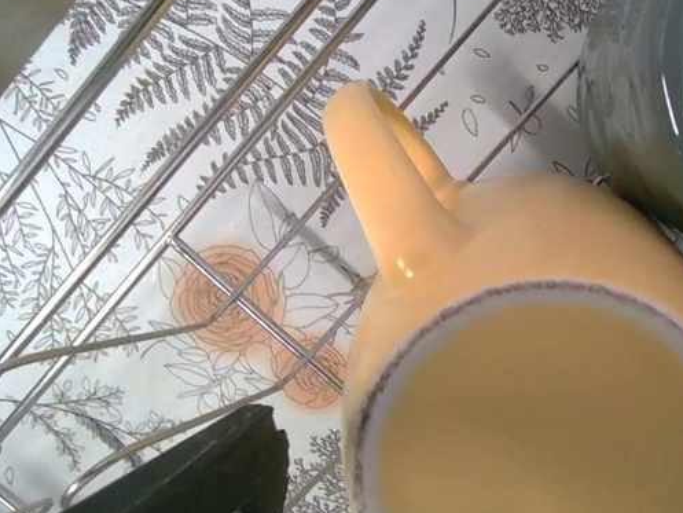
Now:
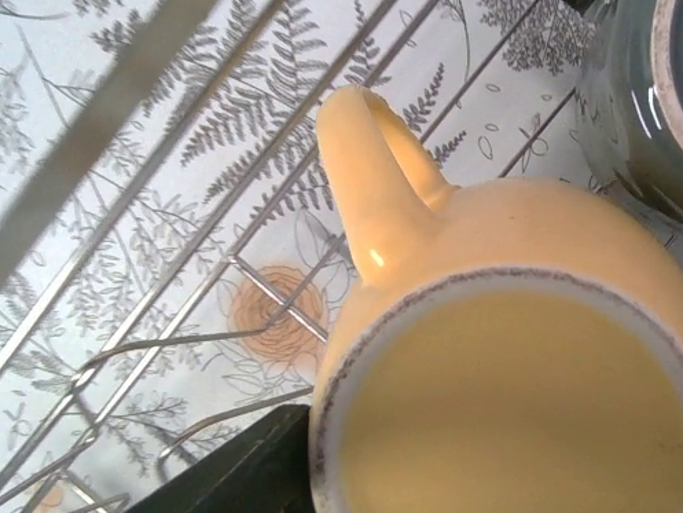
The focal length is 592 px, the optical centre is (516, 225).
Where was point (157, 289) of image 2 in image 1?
[88, 264]
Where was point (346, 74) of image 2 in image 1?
[312, 28]
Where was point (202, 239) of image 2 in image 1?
[140, 211]
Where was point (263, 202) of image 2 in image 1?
[211, 172]
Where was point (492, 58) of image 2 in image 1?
[483, 18]
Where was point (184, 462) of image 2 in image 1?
[121, 456]
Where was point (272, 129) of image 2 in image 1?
[223, 88]
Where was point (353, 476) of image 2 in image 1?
moved
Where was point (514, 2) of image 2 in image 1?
out of view
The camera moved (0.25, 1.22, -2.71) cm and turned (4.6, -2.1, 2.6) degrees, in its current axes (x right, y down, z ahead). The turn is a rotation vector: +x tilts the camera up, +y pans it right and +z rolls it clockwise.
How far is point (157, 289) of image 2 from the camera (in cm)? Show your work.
Same point in image 1: (88, 264)
Lens distortion: small
Corrected for the turn = (88, 264) rotated by (-4.6, 2.1, -2.6) degrees = (119, 329)
Shift in y = 329 - 289 = 40 px
Pixels from centre = 329 - 225 = 104 px
Depth = (focal length × move down - pixels from centre × move ahead) / shift = (592 × 1.22 - 104 × (-2.71)) / 40 = (722.24 - (-281.84)) / 40 = 1004.08 / 40 = 25.1 cm
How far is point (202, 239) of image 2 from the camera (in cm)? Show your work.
Same point in image 1: (140, 211)
Lens distortion: small
Corrected for the turn = (140, 211) rotated by (-4.6, 2.1, -2.6) degrees = (170, 275)
Shift in y = 275 - 239 = 36 px
Pixels from centre = 275 - 225 = 50 px
Depth = (focal length × move down - pixels from centre × move ahead) / shift = (592 × 1.22 - 50 × (-2.71)) / 36 = (722.24 - (-135.5)) / 36 = 857.74 / 36 = 23.8 cm
